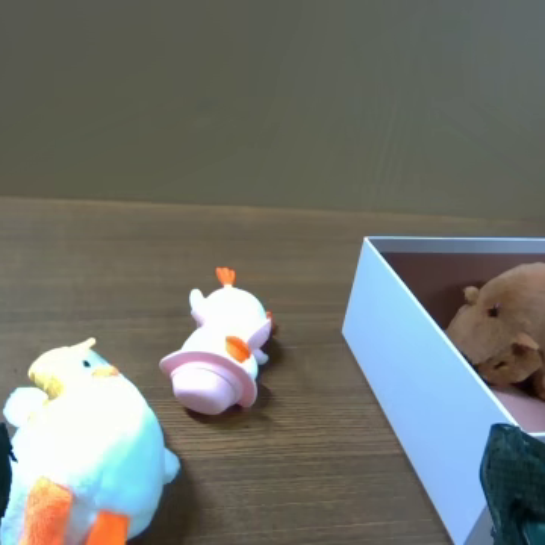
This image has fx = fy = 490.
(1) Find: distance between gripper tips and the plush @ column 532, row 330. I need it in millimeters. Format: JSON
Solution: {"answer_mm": 304}
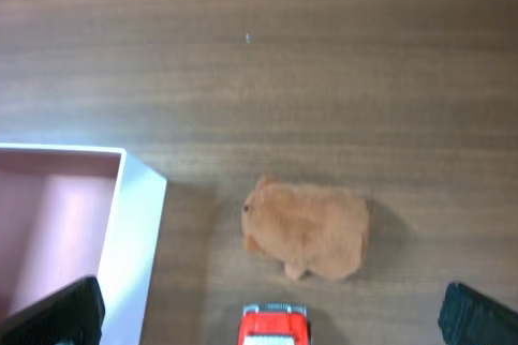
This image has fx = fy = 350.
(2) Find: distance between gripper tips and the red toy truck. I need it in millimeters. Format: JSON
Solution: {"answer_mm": 193}
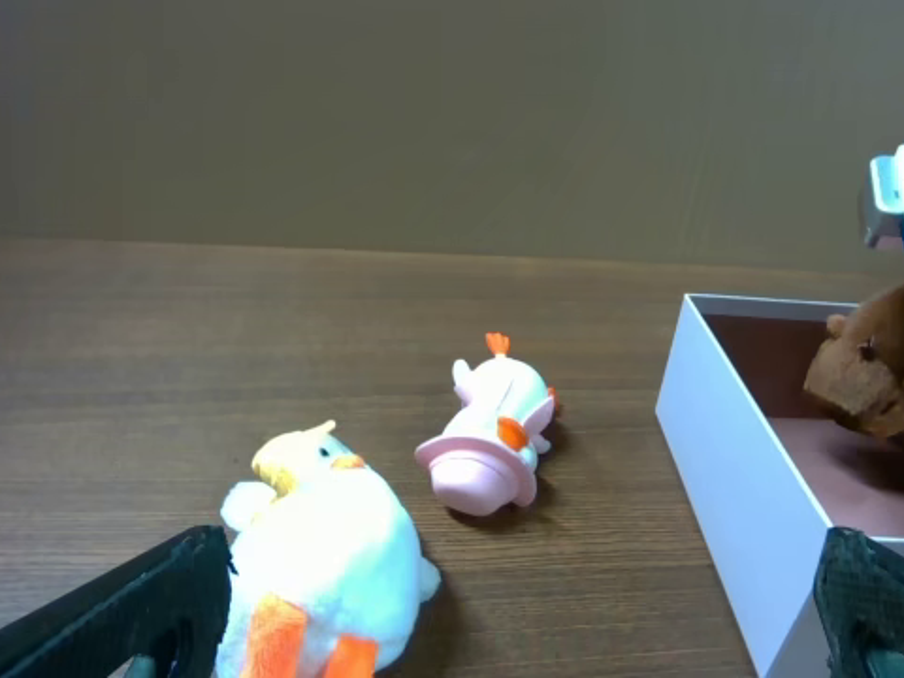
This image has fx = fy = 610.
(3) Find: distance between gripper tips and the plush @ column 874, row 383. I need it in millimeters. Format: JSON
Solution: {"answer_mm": 302}
